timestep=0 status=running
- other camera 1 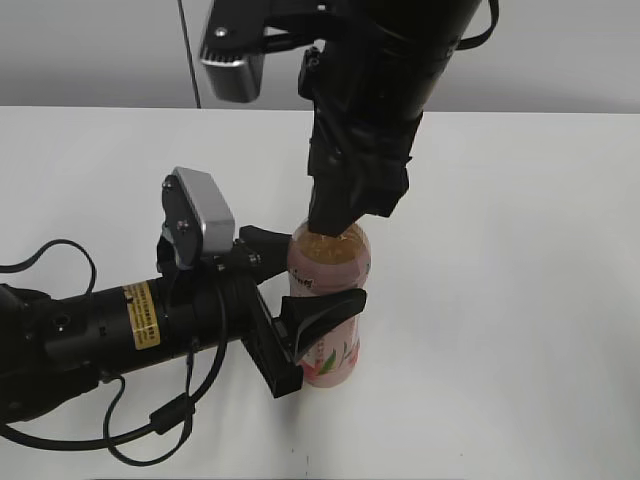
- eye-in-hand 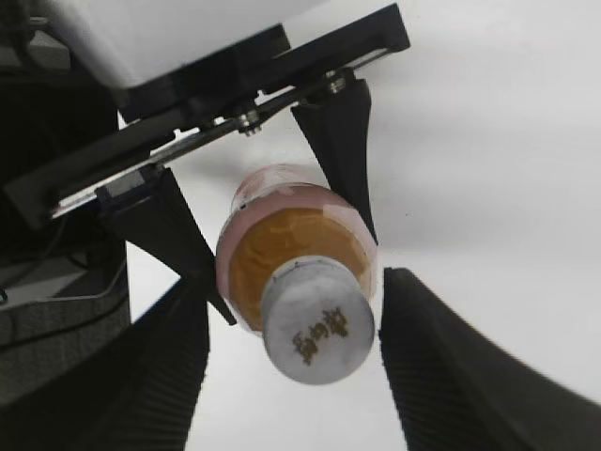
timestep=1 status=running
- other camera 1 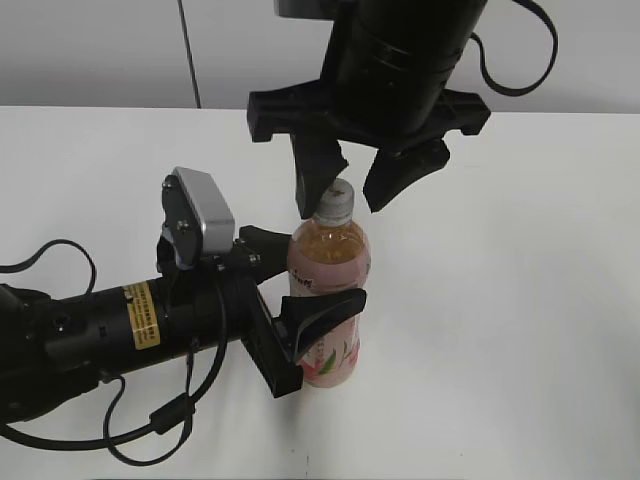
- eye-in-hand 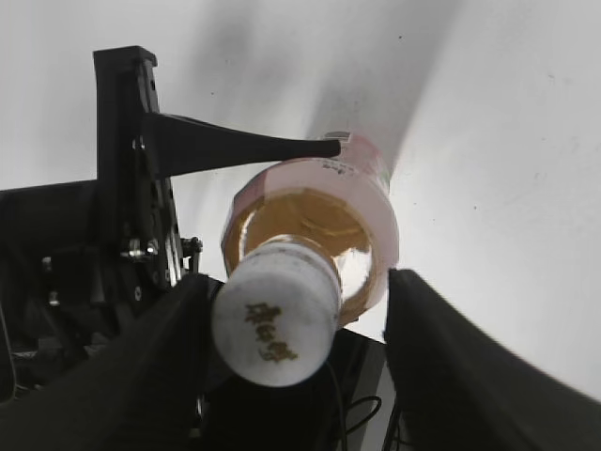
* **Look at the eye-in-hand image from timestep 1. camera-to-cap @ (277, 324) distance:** 10.1 cm.
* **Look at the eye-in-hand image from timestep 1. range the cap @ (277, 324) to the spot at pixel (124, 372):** 3.5 cm.
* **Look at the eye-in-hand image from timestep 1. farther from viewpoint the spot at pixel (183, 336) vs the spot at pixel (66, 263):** The spot at pixel (66, 263).
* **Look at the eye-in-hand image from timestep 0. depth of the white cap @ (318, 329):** 11.2 cm.
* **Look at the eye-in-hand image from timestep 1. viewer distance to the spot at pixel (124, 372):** 7.5 cm.
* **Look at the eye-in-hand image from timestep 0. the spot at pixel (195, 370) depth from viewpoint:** 10.4 cm.
